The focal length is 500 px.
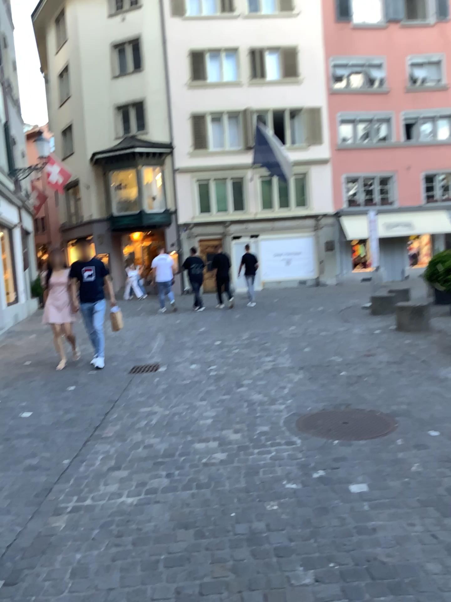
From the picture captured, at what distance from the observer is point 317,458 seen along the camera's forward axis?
3.07 meters

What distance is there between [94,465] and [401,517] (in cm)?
193

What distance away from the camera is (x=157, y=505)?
2.65m

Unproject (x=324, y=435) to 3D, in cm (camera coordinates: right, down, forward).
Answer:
(69, 97, 345)

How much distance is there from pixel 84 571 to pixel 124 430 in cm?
180

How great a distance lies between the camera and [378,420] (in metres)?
3.63

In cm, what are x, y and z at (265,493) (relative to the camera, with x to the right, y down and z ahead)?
(22, 107, 266)

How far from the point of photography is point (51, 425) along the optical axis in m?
4.14

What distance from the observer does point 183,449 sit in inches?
135

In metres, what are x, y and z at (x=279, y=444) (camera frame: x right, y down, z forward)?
(0.37, 1.01, 3.35)

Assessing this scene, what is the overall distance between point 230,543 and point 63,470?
1456 millimetres

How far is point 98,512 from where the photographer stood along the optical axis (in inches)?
104

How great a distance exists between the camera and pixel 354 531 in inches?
88.0

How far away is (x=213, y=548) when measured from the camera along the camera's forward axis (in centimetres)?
222

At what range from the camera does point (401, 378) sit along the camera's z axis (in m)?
4.61
